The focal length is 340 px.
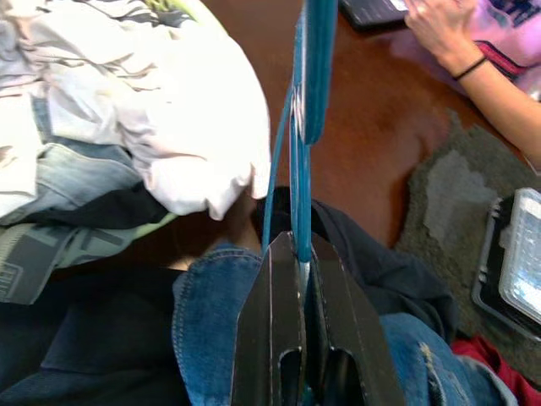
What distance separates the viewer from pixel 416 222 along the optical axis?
1.301 ft

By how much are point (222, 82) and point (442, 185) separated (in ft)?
0.977

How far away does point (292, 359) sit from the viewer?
64mm

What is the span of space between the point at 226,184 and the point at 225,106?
0.070 metres

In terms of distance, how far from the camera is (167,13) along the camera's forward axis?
1.126 ft

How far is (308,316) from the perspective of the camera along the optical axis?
7.8 centimetres

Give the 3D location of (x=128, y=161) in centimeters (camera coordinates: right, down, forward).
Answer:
(-10.8, -2.6, 26.7)

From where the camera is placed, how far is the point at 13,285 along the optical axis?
0.208 meters

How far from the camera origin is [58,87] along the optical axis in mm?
292

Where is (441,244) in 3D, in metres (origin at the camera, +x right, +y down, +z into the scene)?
(0.201, 0.058, 0.394)

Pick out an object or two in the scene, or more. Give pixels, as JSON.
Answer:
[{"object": "jeans", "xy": [212, 296]}, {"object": "white garments", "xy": [170, 111]}]

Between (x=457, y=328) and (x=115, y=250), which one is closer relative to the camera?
(x=115, y=250)

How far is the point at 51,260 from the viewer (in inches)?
8.44

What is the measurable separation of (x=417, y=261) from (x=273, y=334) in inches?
12.71

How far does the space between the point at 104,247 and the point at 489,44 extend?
74.2 centimetres

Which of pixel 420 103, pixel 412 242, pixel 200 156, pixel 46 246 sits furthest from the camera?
pixel 420 103

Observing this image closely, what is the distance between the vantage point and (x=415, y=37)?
581 millimetres

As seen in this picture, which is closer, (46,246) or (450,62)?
(46,246)
